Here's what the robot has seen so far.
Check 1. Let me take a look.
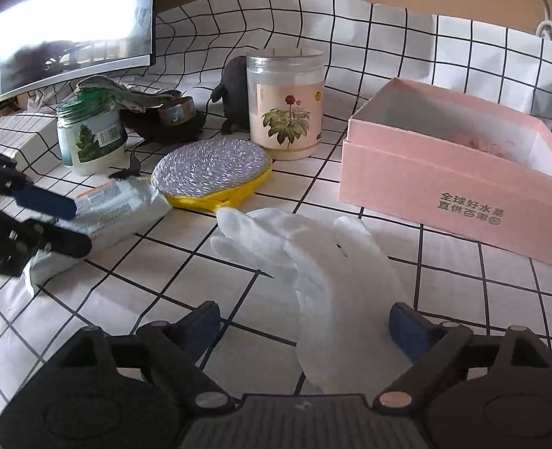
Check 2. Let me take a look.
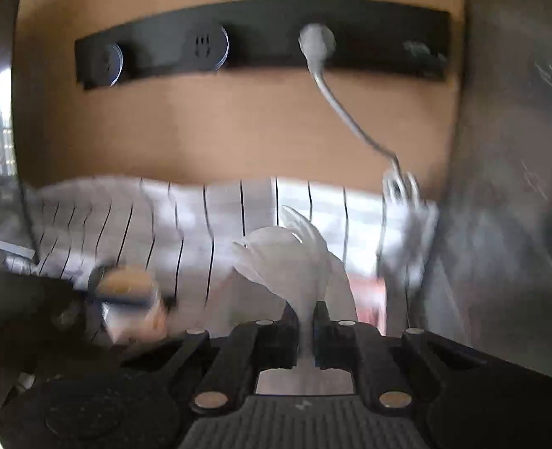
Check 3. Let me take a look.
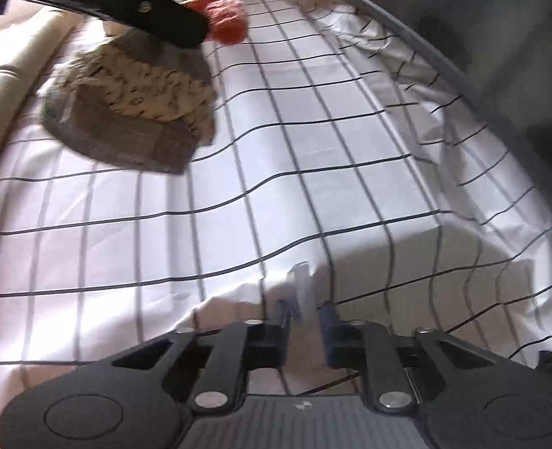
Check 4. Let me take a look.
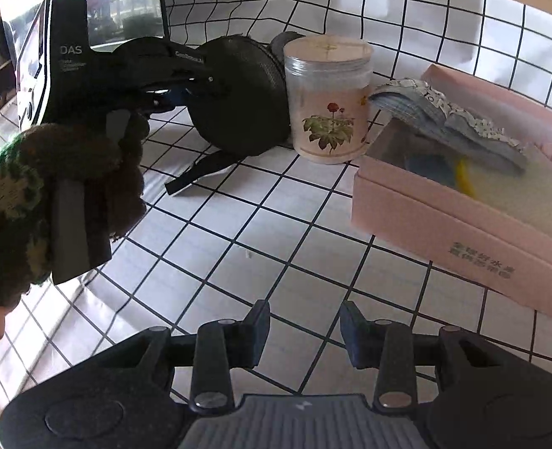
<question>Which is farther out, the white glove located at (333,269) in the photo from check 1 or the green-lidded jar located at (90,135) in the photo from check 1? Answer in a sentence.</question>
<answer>For the white glove located at (333,269) in the photo from check 1 versus the green-lidded jar located at (90,135) in the photo from check 1, the deeper object is the green-lidded jar.</answer>
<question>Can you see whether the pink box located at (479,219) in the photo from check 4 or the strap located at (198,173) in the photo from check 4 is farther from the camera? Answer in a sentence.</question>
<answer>Comparing the pink box located at (479,219) in the photo from check 4 with the strap located at (198,173) in the photo from check 4, the object at greater depth is the strap.</answer>
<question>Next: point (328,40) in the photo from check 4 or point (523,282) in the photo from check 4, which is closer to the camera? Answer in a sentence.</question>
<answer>Between point (328,40) in the photo from check 4 and point (523,282) in the photo from check 4, the one more in the foreground is point (523,282) in the photo from check 4.</answer>
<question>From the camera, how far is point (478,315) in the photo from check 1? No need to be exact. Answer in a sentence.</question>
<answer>The picture puts point (478,315) in the photo from check 1 at a depth of 15 cm.</answer>
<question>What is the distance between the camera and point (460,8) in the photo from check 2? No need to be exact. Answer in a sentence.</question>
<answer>The z-distance from the camera to point (460,8) in the photo from check 2 is 22 cm.</answer>
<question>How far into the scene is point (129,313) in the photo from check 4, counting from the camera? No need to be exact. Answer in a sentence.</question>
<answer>Looking through the camera, point (129,313) in the photo from check 4 is about 21 cm away.</answer>
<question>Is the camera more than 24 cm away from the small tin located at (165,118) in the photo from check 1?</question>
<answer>Yes.</answer>
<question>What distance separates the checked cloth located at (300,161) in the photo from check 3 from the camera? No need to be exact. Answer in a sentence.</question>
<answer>The camera sees the checked cloth located at (300,161) in the photo from check 3 at a depth of 21 cm.</answer>
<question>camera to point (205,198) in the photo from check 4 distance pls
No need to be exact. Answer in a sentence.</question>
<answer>From the lens, point (205,198) in the photo from check 4 is about 27 cm away.</answer>
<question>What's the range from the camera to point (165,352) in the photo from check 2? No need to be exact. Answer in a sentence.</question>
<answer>Looking through the camera, point (165,352) in the photo from check 2 is about 8 cm away.</answer>
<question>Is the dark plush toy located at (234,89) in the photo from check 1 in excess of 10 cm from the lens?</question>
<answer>Yes.</answer>
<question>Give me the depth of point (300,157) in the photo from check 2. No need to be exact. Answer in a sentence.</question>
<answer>Point (300,157) in the photo from check 2 has a depth from the camera of 38 cm.</answer>
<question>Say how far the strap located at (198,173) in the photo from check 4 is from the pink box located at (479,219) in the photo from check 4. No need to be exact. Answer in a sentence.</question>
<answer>The actual distance between the strap located at (198,173) in the photo from check 4 and the pink box located at (479,219) in the photo from check 4 is close to 23 cm.</answer>
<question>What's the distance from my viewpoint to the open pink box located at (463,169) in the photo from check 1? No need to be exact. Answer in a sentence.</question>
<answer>From the lens, the open pink box located at (463,169) in the photo from check 1 is about 18 cm away.</answer>
